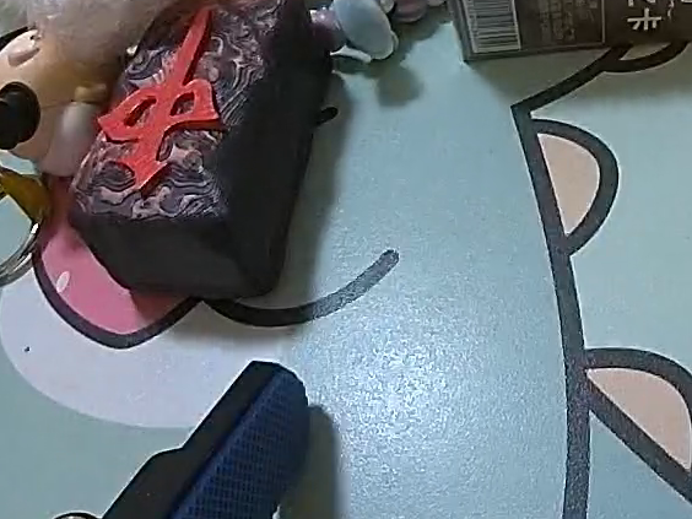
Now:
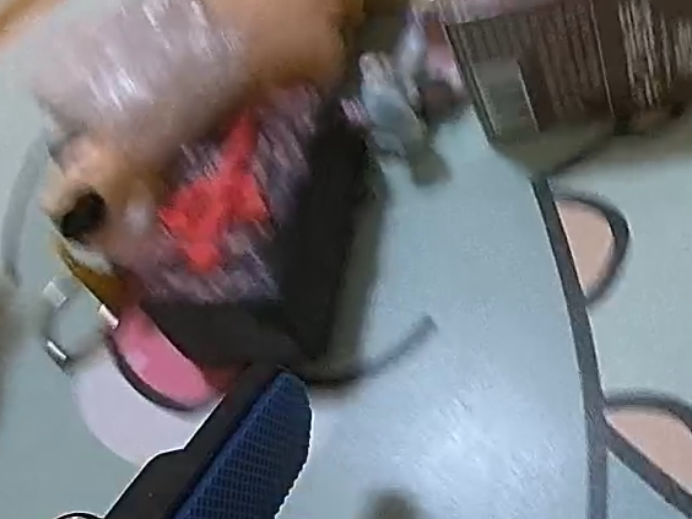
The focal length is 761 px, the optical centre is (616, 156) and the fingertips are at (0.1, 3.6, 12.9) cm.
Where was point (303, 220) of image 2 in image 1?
[258, 134]
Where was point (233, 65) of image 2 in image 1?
out of view
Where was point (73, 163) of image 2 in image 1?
[6, 56]
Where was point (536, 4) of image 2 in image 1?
out of view
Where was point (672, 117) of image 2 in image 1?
[670, 52]
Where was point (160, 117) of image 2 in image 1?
[107, 9]
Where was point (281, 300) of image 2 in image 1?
[227, 221]
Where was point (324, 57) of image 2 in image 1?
out of view
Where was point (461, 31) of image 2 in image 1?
out of view
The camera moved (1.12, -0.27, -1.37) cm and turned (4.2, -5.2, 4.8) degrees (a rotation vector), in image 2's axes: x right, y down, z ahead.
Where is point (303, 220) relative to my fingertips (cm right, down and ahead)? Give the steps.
Match in image 1: (258, 134)
Lens distortion: too large to triangulate
Estimated depth ≈ 13.9 cm
Right of the camera ≈ -6.1 cm
Down from the camera ≈ 1.2 cm
Offset = (right, down, depth) - fingertips = (-6.1, 1.2, 13.9) - (0.1, 3.6, 12.9) = (-6.2, -2.4, 1.0) cm
Would the fingertips close on that exact spot? no
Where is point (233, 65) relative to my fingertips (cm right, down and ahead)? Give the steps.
Match in image 1: out of view, so can't triangulate
Estimated depth ≈ 14.8 cm
Right of the camera ≈ -8.2 cm
Down from the camera ≈ -2.0 cm
Offset = (right, down, depth) - fingertips = (-8.2, -2.0, 14.8) - (0.1, 3.6, 12.9) = (-8.3, -5.6, 1.9) cm
Would the fingertips close on that exact spot? no
